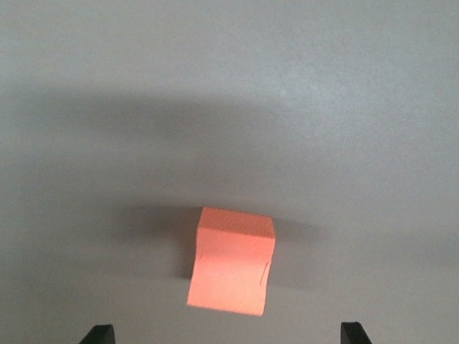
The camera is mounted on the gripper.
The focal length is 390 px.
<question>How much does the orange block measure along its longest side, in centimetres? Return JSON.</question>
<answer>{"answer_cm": 8.0}</answer>
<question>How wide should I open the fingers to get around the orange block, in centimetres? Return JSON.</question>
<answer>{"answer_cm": 5.6}</answer>
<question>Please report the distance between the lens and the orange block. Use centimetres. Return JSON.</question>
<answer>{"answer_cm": 28.6}</answer>
